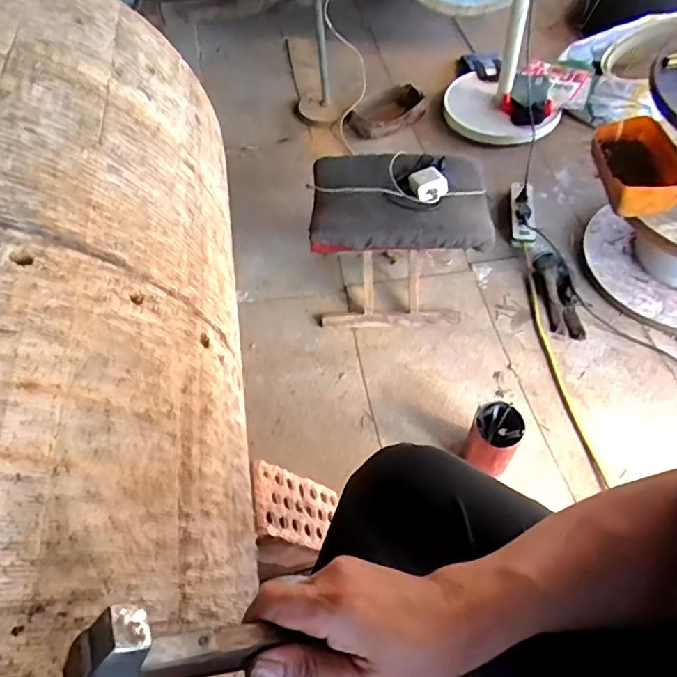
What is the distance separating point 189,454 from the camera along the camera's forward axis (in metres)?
0.446

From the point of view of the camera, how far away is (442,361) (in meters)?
1.089

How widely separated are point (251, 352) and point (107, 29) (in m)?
0.614

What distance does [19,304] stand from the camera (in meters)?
0.393

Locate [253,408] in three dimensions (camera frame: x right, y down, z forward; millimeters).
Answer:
(-164, 136, 1045)

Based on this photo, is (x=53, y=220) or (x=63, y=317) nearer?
(x=63, y=317)

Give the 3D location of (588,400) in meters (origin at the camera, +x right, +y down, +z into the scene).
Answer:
(0.479, 0.118, 1.030)

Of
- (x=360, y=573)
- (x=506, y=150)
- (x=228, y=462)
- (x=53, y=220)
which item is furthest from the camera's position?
(x=506, y=150)

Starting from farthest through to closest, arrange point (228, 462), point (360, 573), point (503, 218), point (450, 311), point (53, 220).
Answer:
point (503, 218)
point (450, 311)
point (228, 462)
point (53, 220)
point (360, 573)

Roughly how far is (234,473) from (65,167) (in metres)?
0.325

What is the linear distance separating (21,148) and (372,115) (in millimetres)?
1237

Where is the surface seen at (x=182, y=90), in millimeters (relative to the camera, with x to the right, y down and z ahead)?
(-217, -344, 746)

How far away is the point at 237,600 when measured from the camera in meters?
0.440

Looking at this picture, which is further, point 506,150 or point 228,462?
point 506,150

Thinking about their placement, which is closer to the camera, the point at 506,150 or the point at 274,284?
the point at 274,284

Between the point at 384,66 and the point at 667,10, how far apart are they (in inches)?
31.34

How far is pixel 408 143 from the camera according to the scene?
58.42 inches

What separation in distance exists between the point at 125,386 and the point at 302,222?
964 mm

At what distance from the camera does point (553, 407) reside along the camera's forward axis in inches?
40.31

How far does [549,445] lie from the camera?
3.223 ft

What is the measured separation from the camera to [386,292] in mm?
1199

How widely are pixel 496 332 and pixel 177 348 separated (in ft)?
2.609

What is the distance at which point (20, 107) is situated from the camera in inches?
19.91
